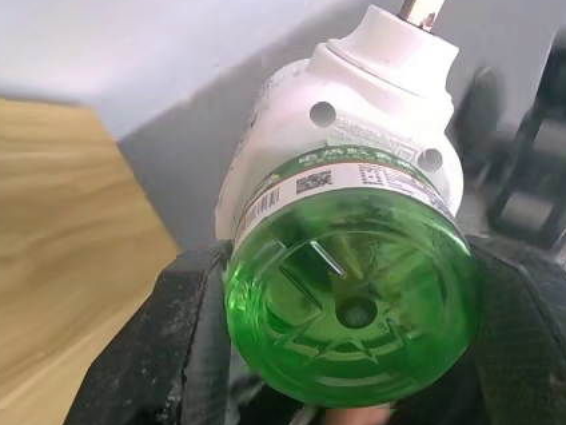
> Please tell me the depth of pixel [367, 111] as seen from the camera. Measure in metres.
That's 0.112 m.
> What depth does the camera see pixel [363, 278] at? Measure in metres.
Close to 0.087 m.
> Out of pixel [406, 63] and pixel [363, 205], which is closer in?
Pixel [363, 205], I think.
